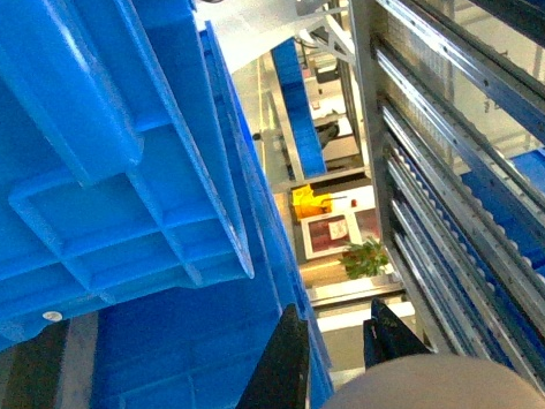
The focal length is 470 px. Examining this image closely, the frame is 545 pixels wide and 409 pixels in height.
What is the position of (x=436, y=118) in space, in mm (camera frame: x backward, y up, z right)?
(-826, 156, 294)

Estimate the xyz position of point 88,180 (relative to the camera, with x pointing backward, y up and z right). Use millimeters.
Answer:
(-166, 9, -65)

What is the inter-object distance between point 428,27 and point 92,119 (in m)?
0.73

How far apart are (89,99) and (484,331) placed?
37.82 inches

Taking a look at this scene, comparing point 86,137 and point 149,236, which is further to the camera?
point 149,236

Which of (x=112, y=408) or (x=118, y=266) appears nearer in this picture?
(x=118, y=266)

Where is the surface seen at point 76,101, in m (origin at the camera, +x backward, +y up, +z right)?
(-0.148, 0.032, -0.061)

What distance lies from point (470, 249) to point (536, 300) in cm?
25.6

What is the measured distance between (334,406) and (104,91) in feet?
0.40

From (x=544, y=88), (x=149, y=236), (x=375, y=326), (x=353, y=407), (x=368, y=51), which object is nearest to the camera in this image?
(x=353, y=407)

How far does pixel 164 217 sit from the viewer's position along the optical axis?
207 mm

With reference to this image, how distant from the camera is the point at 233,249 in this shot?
0.23 metres

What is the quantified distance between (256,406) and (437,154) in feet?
3.03

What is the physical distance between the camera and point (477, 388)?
0.224 ft

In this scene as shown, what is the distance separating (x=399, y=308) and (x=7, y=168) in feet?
4.20

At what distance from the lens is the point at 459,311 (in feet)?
3.27

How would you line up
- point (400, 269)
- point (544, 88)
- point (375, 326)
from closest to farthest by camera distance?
point (375, 326), point (544, 88), point (400, 269)

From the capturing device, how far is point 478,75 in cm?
64.6

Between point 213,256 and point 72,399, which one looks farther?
point 72,399

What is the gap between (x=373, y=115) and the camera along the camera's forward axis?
1.12m

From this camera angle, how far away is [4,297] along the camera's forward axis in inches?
8.81

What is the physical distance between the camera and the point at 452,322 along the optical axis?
43.04 inches

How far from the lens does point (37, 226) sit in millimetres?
189
